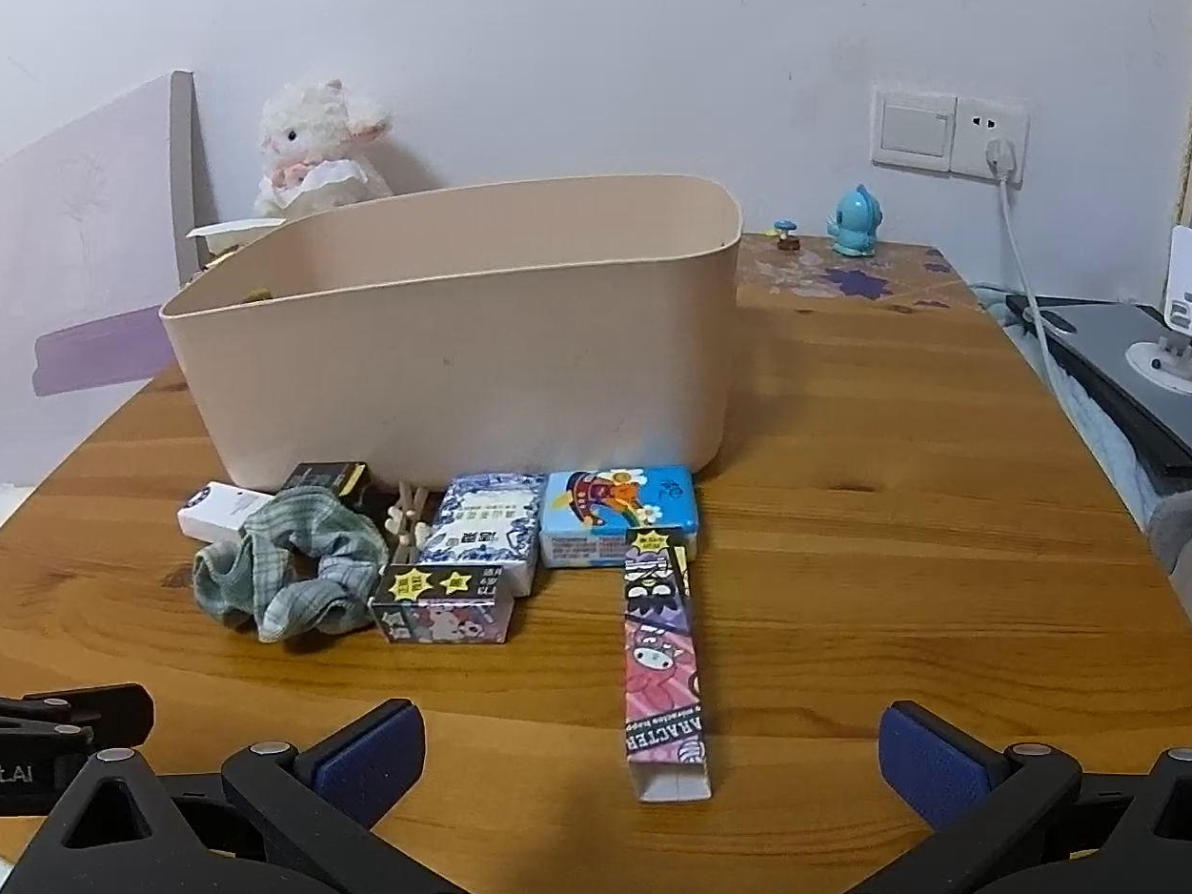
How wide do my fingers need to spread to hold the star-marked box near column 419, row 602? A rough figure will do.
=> 3 centimeters
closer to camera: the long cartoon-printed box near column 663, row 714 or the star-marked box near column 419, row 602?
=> the long cartoon-printed box
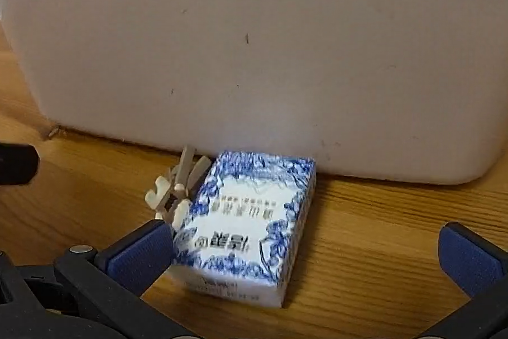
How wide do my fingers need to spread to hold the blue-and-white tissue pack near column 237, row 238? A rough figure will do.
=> 5 centimeters
